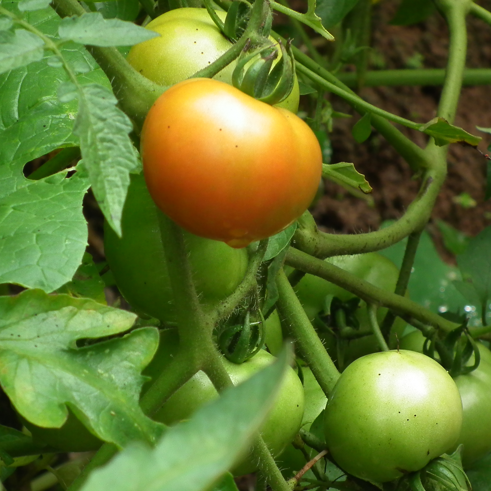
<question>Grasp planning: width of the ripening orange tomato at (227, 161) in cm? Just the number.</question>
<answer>6.9</answer>
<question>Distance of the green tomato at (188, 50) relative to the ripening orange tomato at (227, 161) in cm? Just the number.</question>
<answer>9.0</answer>
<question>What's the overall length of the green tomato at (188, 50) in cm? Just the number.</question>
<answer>7.2</answer>
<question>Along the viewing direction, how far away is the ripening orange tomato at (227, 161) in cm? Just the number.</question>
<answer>45.3</answer>
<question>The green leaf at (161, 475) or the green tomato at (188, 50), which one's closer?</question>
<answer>green leaf</answer>
